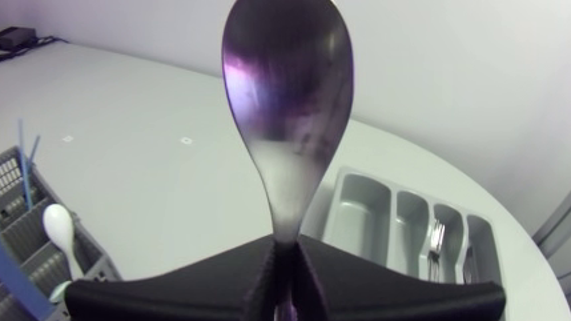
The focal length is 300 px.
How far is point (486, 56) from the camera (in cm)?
53.6
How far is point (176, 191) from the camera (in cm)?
42.2
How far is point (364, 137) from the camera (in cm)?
64.1
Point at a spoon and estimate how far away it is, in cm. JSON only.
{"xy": [285, 36], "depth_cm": 7.4}
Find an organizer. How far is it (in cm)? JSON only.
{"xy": [380, 221], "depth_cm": 42.2}
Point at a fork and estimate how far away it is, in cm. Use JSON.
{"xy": [433, 240], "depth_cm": 42.5}
